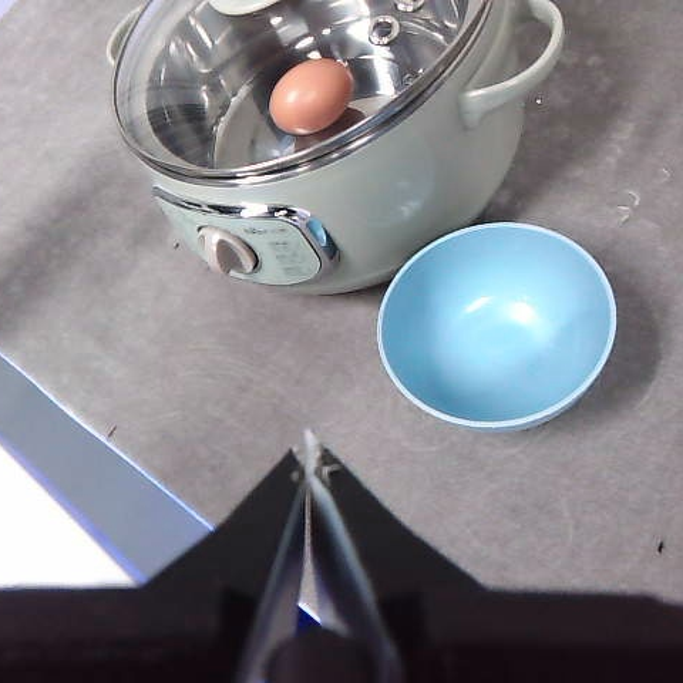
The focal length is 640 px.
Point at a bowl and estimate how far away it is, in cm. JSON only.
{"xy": [498, 326], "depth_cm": 37.8}
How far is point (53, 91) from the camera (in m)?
0.677
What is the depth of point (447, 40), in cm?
40.5
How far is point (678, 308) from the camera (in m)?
0.357
